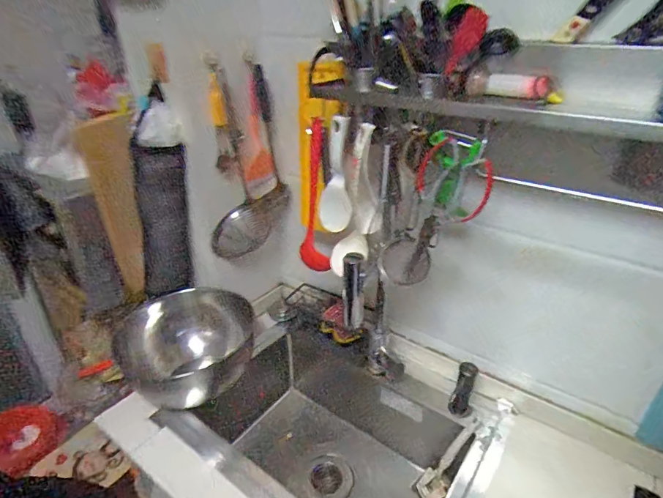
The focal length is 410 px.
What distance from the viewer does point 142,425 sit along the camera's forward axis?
0.864 m

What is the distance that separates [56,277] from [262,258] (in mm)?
603

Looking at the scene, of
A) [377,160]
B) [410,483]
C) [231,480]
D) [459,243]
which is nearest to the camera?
[377,160]

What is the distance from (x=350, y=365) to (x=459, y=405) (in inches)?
11.19

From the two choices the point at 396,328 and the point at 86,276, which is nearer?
the point at 396,328

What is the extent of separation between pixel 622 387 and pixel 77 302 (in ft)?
4.505

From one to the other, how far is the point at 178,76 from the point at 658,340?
101.7cm

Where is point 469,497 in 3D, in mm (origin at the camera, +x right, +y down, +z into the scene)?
(244, 439, 728)

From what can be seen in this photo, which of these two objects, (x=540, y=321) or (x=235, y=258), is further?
(x=235, y=258)

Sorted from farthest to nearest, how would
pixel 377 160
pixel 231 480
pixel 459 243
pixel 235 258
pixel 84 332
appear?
pixel 84 332 > pixel 235 258 > pixel 459 243 > pixel 231 480 > pixel 377 160

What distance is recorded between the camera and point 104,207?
3.541 feet

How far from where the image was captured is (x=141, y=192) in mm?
1018

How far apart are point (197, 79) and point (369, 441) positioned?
918mm

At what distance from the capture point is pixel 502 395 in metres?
0.919

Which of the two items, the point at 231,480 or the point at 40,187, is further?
the point at 40,187

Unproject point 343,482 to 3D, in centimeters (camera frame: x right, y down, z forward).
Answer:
(2.9, 56.6, 99.8)

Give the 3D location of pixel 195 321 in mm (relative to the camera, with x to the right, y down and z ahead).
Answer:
(-330, 174, 995)

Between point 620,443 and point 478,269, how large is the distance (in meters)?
0.410

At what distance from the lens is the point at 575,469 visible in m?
0.790

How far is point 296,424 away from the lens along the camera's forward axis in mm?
1069

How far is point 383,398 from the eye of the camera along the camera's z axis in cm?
101.7

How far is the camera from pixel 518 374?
907 mm

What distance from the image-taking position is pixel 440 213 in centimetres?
63.0
